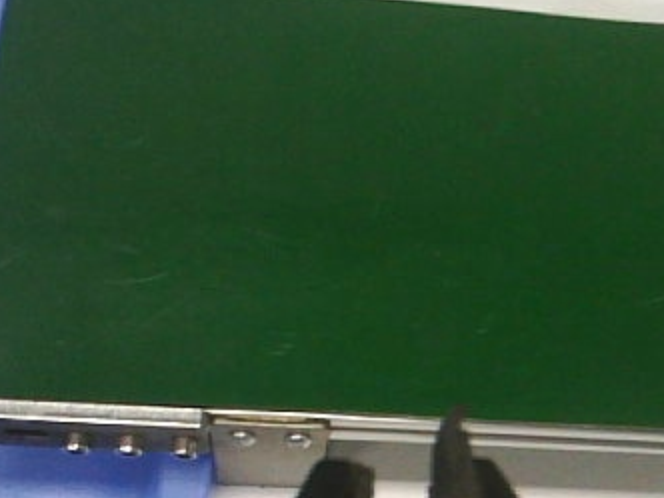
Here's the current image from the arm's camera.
Depth estimate for point (461, 415), please.
Options: 272 mm | 562 mm | 391 mm
272 mm
Say the depth of point (631, 137).
Options: 505 mm | 317 mm
317 mm
which of point (35, 211) and point (311, 491) does the camera see from farther away
Options: point (311, 491) | point (35, 211)
point (35, 211)
What's the additional depth of point (417, 257) compared with point (495, 497)?
Options: 194 mm | 98 mm
194 mm
Estimate how far from the lens point (5, 235) is.
Options: 287 mm | 2065 mm | 1070 mm | 554 mm
287 mm
Could you work out the distance between point (417, 257) and point (311, 491)?
Options: 193 mm | 100 mm
193 mm
